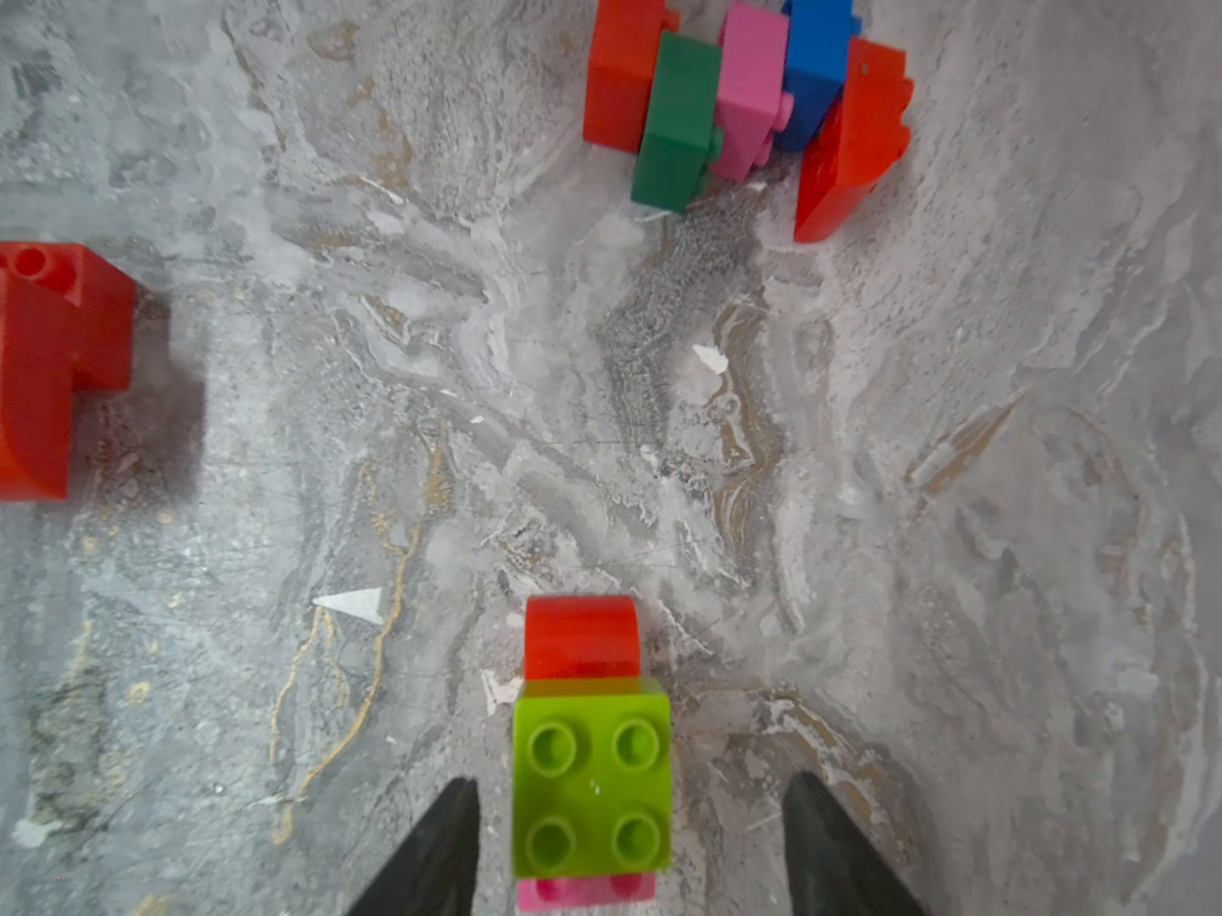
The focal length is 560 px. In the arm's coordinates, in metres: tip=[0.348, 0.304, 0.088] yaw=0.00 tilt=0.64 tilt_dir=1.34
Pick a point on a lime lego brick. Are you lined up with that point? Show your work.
Lime lego brick: at (588, 725)
Going straight down, the gripper lands at: (631, 784)
Error right in the image ≈ -0.008 m
Error up in the image ≈ 0.011 m
Image right, in the arm's axes = (cos(yaw), sin(yaw)) = (cos(0.00), sin(0.00)) = (1.000, 0.000)
Image up, in the arm's axes = (-sin(yaw), cos(yaw)) = (0.000, 1.000)
Move = error right · image right + error up · image up = -0.008 · (1.000, 0.000) + 0.011 · (0.000, 1.000) = (-0.008, 0.011) m
Goal = tip + move = (0.348, 0.304) + (-0.008, 0.011) = (0.340, 0.315) m
Length of the move = √((-0.008)² + 0.011²) = 0.014 m
Lined up (within 0.02 m)? 0.014 < 0.02, so yes
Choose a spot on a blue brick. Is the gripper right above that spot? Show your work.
Blue brick: at (821, 46)
Going straight down, the gripper lands at: (631, 784)
Error right in the image ≈ 0.059 m
Error up in the image ≈ 0.185 m
Image right, in the arm's axes = (cos(yaw), sin(yaw)) = (cos(0.00), sin(0.00)) = (1.000, 0.000)
Image up, in the arm's axes = (-sin(yaw), cos(yaw)) = (0.000, 1.000)
Move = error right · image right + error up · image up = 0.059 · (1.000, 0.000) + 0.185 · (0.000, 1.000) = (0.059, 0.185) m
Goal = tip + move = (0.348, 0.304) + (0.059, 0.185) = (0.407, 0.489) m
Length of the move = √(0.059² + 0.185²) = 0.194 m
Lined up (within 0.02 m)? 0.194 ≥ 0.02, so no
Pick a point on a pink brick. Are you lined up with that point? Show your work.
Pink brick: at (755, 105)
Going straight down, the gripper lands at: (631, 784)
Error right in the image ≈ 0.039 m
Error up in the image ≈ 0.165 m
Image right, in the arm's axes = (cos(yaw), sin(yaw)) = (cos(0.00), sin(0.00)) = (1.000, 0.000)
Image up, in the arm's axes = (-sin(yaw), cos(yaw)) = (0.000, 1.000)
Move = error right · image right + error up · image up = 0.039 · (1.000, 0.000) + 0.165 · (0.000, 1.000) = (0.039, 0.165) m
Goal = tip + move = (0.348, 0.304) + (0.039, 0.165) = (0.387, 0.469) m
Length of the move = √(0.039² + 0.165²) = 0.170 m
Lined up (within 0.02 m)? 0.170 ≥ 0.02, so no
